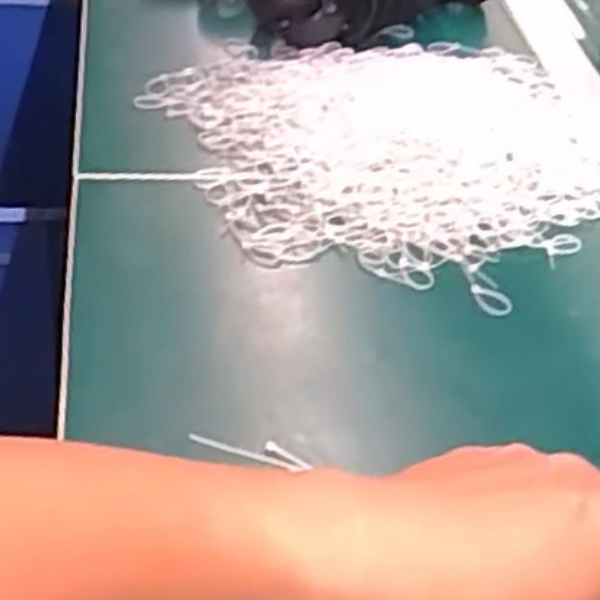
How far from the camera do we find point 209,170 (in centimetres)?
65.3

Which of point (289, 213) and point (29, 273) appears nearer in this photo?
point (289, 213)

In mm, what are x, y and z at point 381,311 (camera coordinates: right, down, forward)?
(44, 6, 569)

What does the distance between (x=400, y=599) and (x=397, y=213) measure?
32.9 cm

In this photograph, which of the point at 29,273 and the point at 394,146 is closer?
the point at 394,146

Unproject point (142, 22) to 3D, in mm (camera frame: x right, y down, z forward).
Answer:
(-120, -211, 801)

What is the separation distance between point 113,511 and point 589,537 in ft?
0.501

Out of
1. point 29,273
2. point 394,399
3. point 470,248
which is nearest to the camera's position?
point 394,399

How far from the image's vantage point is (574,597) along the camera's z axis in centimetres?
34.2

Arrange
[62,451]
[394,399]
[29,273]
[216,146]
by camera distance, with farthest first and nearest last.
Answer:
[29,273]
[216,146]
[394,399]
[62,451]

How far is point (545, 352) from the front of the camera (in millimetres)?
558

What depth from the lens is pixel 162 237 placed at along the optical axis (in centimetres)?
59.6

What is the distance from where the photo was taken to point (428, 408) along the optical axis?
0.527 meters

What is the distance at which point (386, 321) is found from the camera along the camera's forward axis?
1.853 feet

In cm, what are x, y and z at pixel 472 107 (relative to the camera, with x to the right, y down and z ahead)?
(11.6, -13.0, 71.5)

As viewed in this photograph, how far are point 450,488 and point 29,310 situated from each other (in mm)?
622

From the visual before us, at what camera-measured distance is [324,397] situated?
0.520m

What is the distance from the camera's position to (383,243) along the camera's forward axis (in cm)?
60.4

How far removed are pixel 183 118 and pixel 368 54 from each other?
0.152m

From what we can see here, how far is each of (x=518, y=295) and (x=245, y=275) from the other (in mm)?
152

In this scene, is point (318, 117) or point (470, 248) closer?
point (470, 248)

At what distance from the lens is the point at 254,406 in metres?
0.509
